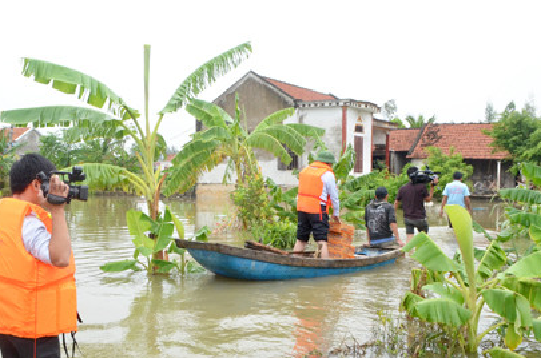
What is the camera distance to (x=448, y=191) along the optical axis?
411 inches

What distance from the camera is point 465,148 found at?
2992cm

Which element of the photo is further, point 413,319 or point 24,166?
point 413,319

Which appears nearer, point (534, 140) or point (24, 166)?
point (24, 166)

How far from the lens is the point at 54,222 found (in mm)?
2778

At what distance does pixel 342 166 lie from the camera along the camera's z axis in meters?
11.3

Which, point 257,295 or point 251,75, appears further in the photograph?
point 251,75

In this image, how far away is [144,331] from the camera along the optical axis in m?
5.47

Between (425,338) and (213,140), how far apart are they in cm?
662

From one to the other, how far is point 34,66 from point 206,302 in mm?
4223

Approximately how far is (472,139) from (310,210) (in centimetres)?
2487

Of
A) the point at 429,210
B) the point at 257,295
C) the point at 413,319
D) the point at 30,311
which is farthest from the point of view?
the point at 429,210

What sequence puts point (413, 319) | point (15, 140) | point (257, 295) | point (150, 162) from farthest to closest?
point (15, 140), point (150, 162), point (257, 295), point (413, 319)

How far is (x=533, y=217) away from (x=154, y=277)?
17.2 ft

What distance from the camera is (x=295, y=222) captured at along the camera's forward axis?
11920mm

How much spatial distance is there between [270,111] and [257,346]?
2084 cm

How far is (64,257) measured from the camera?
279cm

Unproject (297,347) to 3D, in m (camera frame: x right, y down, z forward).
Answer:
(0.25, 1.62, 5.07)

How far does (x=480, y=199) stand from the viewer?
28473mm

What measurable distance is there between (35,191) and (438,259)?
3.18 metres

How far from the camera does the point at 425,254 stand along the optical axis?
448cm

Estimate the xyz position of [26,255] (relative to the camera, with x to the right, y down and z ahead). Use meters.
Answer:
(-1.37, 0.43, 2.84)

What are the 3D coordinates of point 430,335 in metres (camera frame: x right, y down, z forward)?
(1.43, 1.41, 4.87)
